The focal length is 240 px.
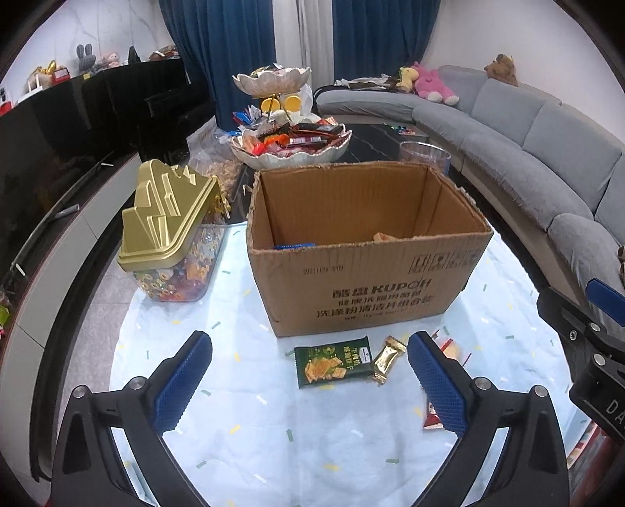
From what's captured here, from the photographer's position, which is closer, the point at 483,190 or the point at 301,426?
the point at 301,426

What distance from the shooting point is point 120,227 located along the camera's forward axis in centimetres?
110.7

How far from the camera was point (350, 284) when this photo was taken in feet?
0.699

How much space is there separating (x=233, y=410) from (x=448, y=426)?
0.240 metres

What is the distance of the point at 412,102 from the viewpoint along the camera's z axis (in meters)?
1.484

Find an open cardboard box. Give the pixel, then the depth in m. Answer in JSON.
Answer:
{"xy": [363, 273], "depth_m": 0.203}

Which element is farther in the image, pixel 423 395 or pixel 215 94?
pixel 215 94

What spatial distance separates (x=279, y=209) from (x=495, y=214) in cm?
127.6

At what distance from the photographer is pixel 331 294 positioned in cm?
22.3

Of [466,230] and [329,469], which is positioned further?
[466,230]

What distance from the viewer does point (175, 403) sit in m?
0.067

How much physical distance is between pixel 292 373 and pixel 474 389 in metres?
0.226

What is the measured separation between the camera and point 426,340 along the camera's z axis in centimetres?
9.6

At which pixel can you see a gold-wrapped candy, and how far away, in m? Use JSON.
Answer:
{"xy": [387, 359], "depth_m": 0.252}

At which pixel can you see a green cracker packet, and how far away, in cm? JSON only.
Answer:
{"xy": [332, 361], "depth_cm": 25.2}

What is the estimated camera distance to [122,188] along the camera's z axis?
1.069 meters

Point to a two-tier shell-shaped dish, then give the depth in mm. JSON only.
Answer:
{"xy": [291, 146], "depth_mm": 450}

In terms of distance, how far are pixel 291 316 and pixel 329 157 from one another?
34.0 centimetres

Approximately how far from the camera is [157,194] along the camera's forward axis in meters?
0.269

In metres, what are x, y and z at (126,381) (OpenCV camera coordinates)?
(-0.260, 0.166, 0.237)

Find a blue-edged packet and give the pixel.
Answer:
(293, 246)

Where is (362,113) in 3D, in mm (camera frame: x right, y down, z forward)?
(406, -1169, 1551)
